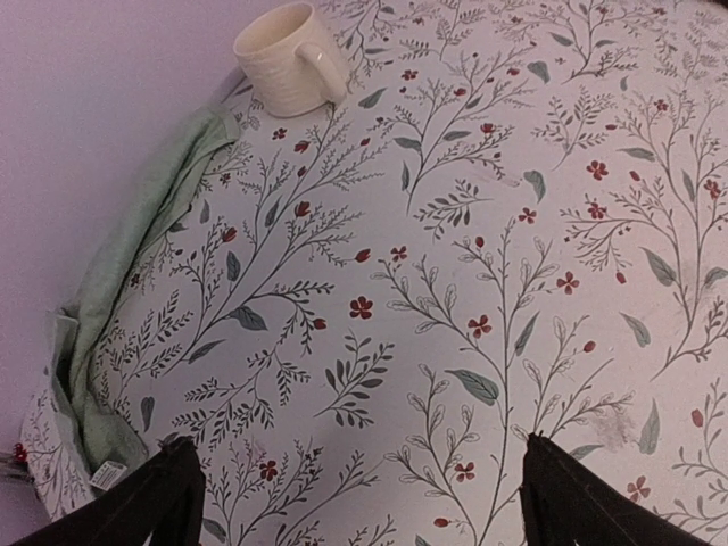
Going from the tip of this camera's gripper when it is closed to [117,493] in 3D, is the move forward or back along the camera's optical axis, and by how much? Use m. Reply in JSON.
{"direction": "back", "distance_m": 0.033}

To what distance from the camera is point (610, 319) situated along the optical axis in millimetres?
197

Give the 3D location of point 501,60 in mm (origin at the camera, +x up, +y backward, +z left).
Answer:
(195, -314, -132)

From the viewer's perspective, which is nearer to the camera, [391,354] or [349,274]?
[391,354]

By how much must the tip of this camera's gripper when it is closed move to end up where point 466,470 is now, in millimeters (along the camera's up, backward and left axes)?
(-62, -99, -59)

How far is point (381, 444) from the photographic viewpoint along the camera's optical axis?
21.6cm

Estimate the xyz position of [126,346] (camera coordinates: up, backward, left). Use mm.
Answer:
(-76, -324, 226)

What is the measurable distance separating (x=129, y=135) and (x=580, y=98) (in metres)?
0.457

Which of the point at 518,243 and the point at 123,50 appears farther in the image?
the point at 123,50

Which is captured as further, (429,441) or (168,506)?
(429,441)

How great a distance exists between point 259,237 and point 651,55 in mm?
408

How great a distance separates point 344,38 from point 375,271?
0.320 meters

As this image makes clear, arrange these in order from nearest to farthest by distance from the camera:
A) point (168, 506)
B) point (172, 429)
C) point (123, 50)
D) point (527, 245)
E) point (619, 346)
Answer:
point (168, 506)
point (619, 346)
point (527, 245)
point (172, 429)
point (123, 50)

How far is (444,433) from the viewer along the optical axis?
0.677 feet

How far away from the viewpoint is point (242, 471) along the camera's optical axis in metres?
0.236

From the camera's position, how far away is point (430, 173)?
285mm

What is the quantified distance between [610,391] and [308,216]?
24.9 cm

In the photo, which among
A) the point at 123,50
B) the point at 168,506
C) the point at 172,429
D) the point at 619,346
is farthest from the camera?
the point at 123,50

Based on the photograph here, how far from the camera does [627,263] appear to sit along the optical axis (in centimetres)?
20.6

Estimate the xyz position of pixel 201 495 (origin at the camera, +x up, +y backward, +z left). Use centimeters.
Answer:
(-6.5, -9.1, 4.5)

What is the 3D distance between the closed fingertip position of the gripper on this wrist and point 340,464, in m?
0.143

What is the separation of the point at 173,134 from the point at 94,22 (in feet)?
0.556

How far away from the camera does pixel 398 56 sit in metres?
0.363

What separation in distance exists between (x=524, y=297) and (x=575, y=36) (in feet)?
0.928

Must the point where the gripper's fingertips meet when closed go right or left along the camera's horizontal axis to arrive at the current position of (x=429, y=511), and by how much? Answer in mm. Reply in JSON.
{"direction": "right", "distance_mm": 39}

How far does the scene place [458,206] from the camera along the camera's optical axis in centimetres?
26.5

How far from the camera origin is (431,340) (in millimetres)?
232
